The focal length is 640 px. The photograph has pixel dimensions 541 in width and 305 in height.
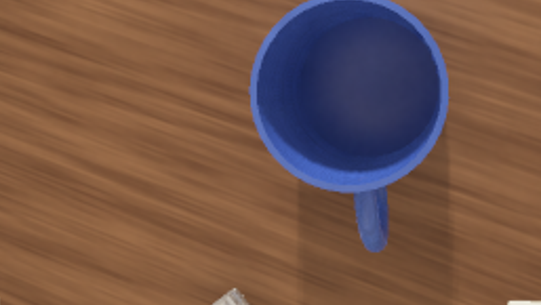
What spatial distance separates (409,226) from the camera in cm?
35.8

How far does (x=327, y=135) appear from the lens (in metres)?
0.359

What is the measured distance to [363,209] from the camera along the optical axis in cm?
27.9

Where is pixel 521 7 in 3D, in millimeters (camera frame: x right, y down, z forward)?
(135, -78, 328)

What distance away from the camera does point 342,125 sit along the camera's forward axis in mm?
356

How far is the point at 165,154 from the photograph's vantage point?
1.277 ft

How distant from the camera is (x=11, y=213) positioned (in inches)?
16.55

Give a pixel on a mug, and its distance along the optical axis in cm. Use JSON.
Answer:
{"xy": [350, 99], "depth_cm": 35.3}

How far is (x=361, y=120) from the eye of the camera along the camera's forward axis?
1.159ft

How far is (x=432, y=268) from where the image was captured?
14.08 inches
